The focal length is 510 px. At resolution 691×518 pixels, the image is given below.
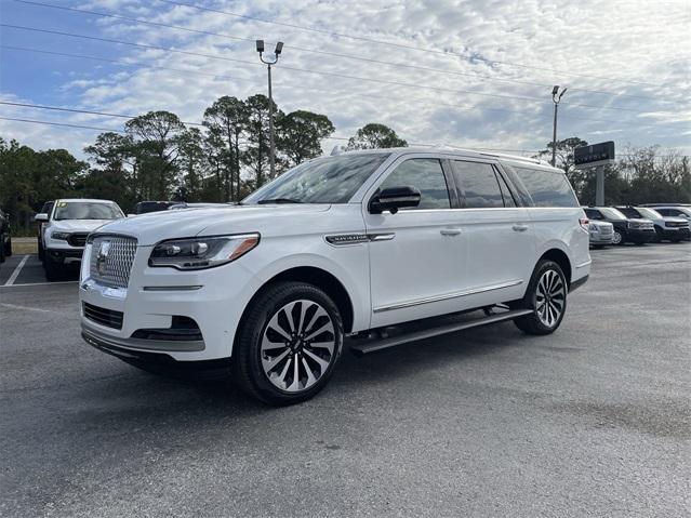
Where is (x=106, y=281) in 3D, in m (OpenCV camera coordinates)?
(-1.67, 0.16, 3.60)

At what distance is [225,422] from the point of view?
11.1 feet

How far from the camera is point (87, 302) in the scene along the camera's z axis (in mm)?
3760

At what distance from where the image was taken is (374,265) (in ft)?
13.3

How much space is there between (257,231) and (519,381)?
248 cm

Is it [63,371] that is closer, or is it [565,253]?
[63,371]

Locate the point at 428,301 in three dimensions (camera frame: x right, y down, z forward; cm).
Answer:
(72, 36, 445)

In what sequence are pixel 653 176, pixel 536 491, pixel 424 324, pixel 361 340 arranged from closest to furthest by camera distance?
pixel 536 491, pixel 361 340, pixel 424 324, pixel 653 176

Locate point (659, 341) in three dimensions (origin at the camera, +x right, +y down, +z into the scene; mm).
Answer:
(3454, 905, 5675)

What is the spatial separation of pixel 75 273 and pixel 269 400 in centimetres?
1023

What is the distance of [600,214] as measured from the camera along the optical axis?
23.4 meters

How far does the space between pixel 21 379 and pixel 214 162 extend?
171 feet

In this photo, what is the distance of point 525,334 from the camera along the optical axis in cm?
591

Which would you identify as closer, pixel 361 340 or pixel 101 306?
pixel 101 306

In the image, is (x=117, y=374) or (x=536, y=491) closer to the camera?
(x=536, y=491)

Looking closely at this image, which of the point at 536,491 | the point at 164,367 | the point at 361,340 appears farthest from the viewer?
the point at 361,340

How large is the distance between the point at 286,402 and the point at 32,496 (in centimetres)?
156

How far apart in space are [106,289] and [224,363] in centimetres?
101

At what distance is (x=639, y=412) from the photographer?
11.8ft

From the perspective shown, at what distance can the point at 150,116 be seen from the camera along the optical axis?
2088 inches

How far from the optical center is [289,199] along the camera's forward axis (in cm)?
444

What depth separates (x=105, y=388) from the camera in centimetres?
408

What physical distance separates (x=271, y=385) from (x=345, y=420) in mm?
547
